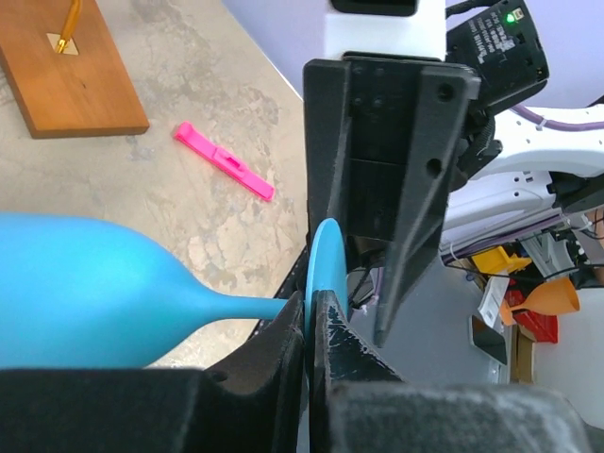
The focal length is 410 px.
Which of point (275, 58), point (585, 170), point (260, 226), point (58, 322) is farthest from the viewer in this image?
point (275, 58)

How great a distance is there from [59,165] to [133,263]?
1.114 feet

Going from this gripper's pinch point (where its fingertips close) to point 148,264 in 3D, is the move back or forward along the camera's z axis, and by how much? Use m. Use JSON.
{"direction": "forward", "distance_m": 0.022}

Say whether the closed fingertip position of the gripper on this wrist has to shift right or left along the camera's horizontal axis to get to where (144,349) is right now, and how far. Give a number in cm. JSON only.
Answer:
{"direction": "left", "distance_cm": 6.9}

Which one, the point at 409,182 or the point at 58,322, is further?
the point at 409,182

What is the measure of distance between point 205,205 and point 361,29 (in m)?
0.389

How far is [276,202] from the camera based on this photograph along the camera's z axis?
24.77 inches

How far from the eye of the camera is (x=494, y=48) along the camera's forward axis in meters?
0.228

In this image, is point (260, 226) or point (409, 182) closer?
point (409, 182)

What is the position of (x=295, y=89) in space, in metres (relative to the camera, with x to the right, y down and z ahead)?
(-0.011, -0.276, 0.821)

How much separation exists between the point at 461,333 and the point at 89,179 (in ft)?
2.355

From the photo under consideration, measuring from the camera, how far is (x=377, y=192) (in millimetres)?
219

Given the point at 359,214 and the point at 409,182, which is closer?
the point at 409,182

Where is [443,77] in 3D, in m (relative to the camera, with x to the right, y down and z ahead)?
(0.061, -0.064, 0.170)

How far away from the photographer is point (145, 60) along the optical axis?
0.567 meters

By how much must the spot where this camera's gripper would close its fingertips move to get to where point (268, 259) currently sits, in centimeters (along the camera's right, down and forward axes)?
(-5.1, 1.9, 42.8)

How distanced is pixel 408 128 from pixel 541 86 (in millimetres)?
111

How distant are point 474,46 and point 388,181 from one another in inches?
4.06

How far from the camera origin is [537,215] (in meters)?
0.745

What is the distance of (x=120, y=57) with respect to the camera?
51.8cm

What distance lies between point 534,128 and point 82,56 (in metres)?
0.492

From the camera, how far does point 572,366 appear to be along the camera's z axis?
7.701 ft

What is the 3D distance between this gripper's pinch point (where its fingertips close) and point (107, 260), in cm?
8.4

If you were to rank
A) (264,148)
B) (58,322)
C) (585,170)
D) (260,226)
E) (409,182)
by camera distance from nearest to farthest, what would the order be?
(58,322), (409,182), (585,170), (260,226), (264,148)

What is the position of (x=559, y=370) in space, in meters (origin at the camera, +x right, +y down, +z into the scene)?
(1.612, 0.903, 2.383)

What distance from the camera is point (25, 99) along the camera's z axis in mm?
427

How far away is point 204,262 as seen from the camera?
0.509 meters
